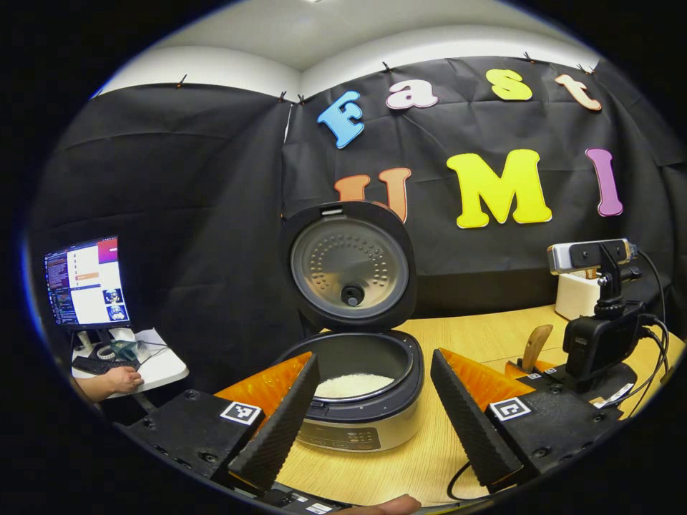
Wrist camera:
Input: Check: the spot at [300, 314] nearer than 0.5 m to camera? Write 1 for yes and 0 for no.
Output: 0
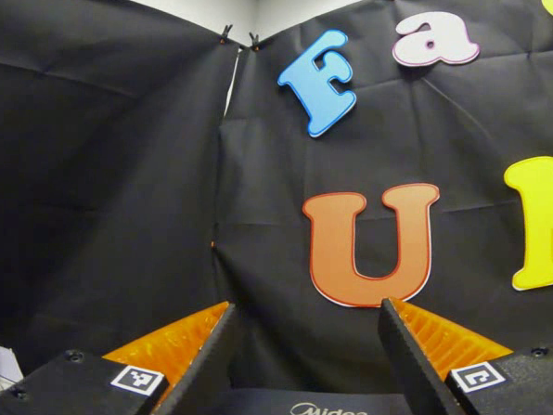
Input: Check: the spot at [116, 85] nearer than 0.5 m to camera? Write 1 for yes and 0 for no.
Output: 0
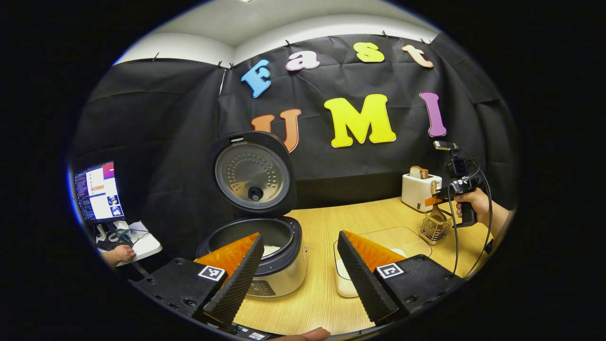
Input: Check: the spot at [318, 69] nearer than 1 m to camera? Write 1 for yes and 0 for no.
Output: 1
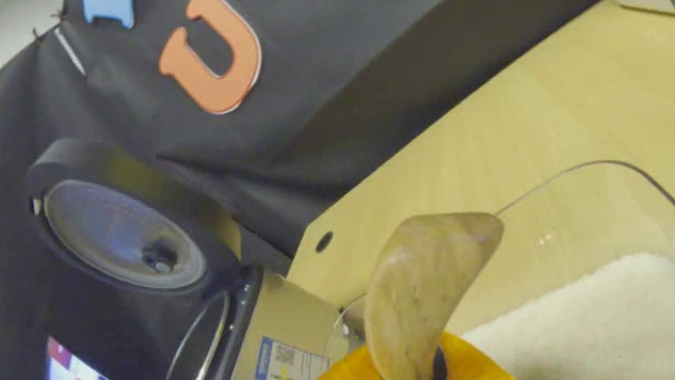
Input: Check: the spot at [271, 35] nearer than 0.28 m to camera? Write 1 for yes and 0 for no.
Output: 0
